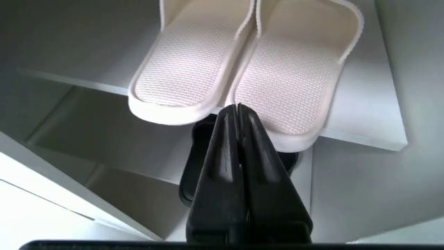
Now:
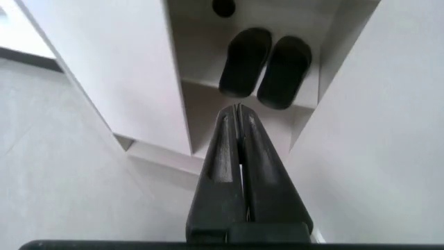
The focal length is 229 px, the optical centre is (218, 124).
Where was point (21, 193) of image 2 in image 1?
out of view
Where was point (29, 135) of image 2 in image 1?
out of view
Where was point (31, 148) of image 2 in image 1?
out of view
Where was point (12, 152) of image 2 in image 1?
out of view
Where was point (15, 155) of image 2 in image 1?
out of view
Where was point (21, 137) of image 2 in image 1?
out of view
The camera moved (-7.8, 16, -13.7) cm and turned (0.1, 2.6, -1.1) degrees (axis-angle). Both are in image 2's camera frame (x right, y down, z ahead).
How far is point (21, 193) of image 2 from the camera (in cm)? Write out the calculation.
Same point in image 1: out of view, so can't triangulate
Depth by eye ≈ 77.5 cm
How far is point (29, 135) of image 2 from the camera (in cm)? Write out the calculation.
Same point in image 1: out of view, so can't triangulate
Depth by eye ≈ 91.2 cm
